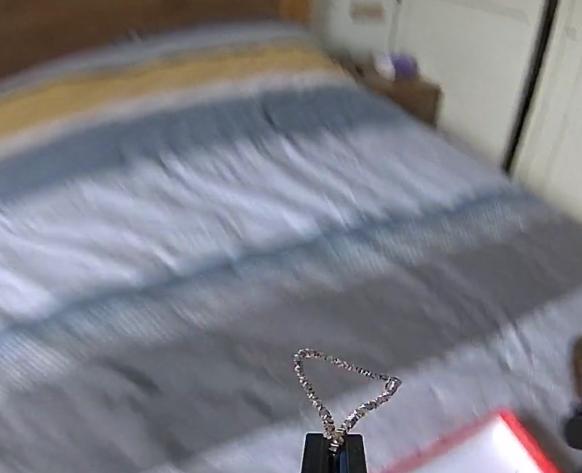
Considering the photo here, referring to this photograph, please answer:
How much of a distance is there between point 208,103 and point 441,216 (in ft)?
2.20

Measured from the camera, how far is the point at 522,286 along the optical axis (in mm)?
530

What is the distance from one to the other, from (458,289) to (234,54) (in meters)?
1.08

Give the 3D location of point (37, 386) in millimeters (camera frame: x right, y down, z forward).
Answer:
(-271, 139, 384)

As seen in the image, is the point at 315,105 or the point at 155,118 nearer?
the point at 155,118

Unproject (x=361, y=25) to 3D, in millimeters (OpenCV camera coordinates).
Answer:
(295, -1002, 1855)

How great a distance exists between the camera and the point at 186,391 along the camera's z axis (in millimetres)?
389

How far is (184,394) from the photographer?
1.264ft

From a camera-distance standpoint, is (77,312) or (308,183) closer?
(77,312)

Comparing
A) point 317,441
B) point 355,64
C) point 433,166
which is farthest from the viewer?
point 355,64

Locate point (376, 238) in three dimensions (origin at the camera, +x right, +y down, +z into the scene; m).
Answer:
(0.118, 0.001, 0.601)

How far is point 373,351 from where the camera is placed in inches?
17.07

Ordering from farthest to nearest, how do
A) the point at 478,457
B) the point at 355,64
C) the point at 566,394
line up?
the point at 355,64, the point at 566,394, the point at 478,457

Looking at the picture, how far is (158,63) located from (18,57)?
57.5cm

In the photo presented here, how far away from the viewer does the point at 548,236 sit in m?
0.64

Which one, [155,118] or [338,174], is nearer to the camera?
[338,174]

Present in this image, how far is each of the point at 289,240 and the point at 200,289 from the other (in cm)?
14.6

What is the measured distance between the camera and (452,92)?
1.71m

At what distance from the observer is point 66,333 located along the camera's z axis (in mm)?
443

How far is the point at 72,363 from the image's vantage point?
408 mm

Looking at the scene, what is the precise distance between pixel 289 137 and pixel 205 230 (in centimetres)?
36.5

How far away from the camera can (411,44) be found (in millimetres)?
1860

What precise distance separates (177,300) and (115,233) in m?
0.19
